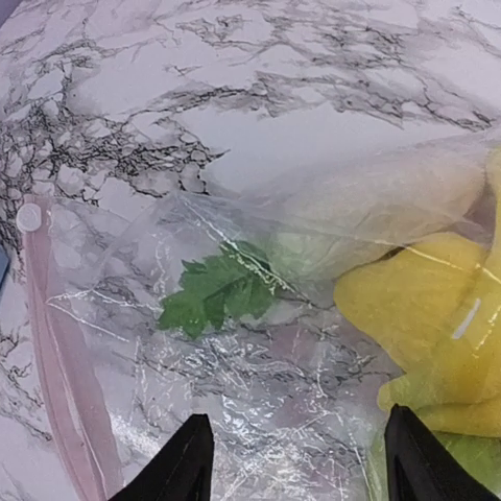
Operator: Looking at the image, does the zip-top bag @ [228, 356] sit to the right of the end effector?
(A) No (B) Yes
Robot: (A) No
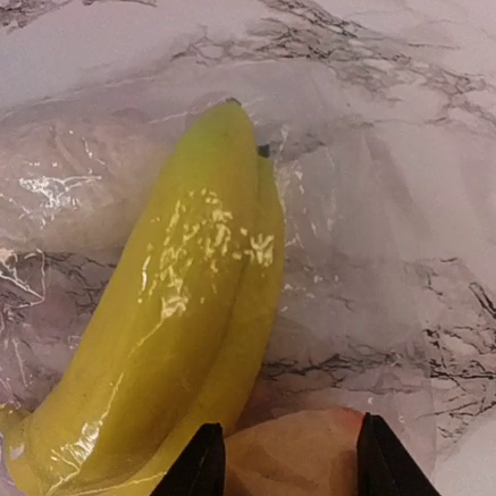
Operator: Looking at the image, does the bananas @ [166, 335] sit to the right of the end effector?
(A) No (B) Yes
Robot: (A) No
